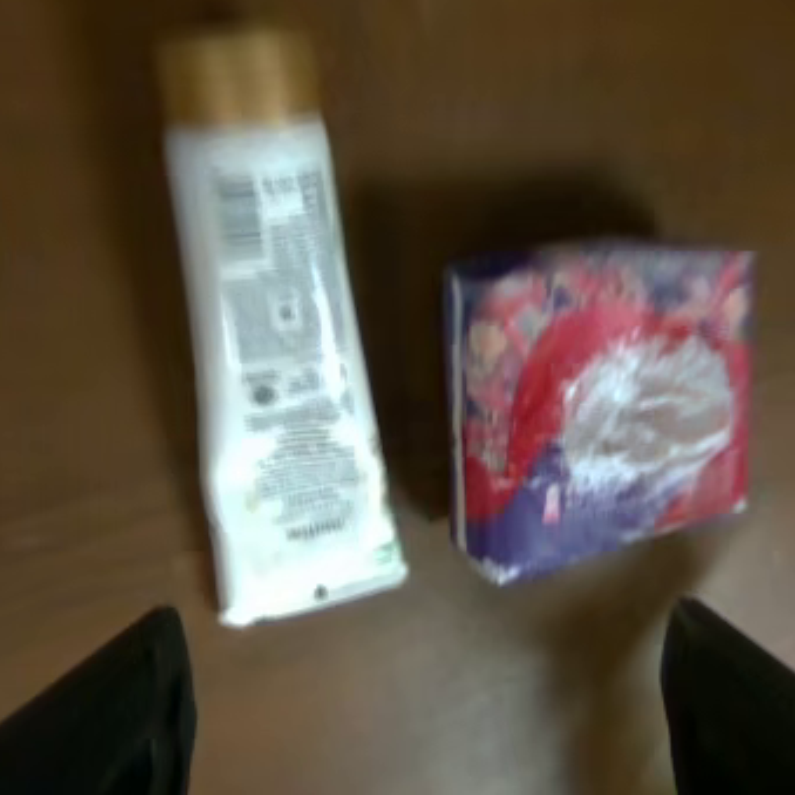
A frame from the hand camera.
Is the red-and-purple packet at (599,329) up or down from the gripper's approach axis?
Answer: Down.
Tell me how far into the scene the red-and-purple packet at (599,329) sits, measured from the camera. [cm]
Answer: Around 28.5 centimeters.
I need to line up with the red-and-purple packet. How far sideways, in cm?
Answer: 6.2 centimeters to the right.
